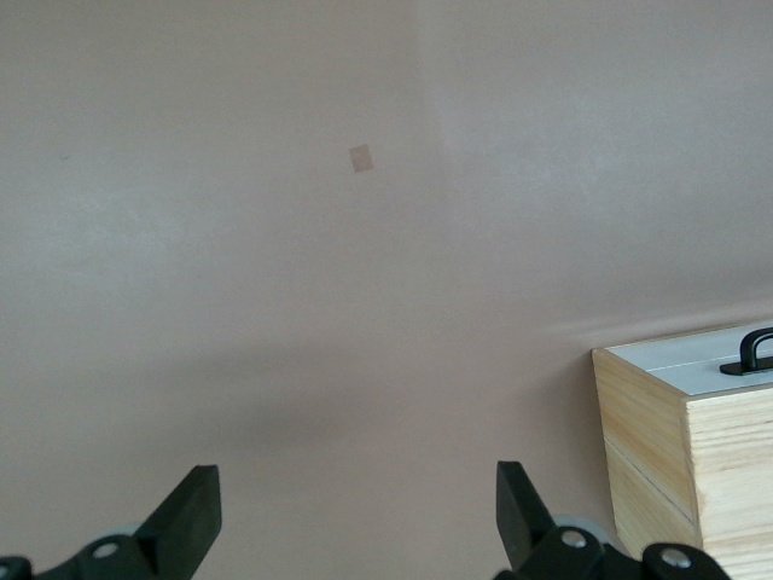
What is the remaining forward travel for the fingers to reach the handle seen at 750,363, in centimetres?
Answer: The handle seen at 750,363: 24.9 cm.
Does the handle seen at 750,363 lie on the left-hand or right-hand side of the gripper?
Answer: Confirmed: right.
